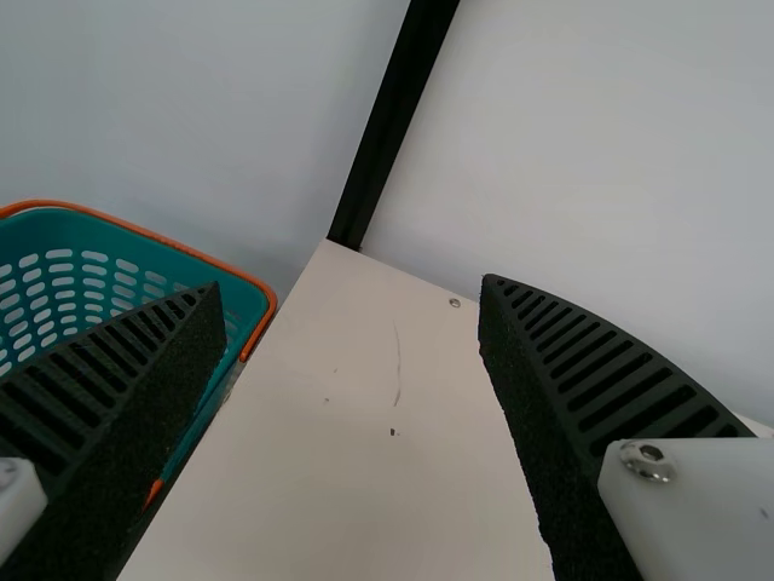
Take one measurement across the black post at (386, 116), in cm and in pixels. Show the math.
Physical span: about 3.8 cm
Opposite edges: (372, 111), (408, 126)
Apparent span = sqrt((408 - 372)^2 + (126 - 111)^2) = 39 px
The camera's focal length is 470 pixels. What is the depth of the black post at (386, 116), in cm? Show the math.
Depth = focal length * physical span / apparent span = 470 * 3.8 / 39 = 45.8 cm
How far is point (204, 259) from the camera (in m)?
0.499
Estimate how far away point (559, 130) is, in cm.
48.4
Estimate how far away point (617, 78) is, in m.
0.449
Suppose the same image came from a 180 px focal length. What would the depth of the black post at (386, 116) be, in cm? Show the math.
Depth = focal length * physical span / apparent span = 180 * 3.8 / 39 = 17.5 cm
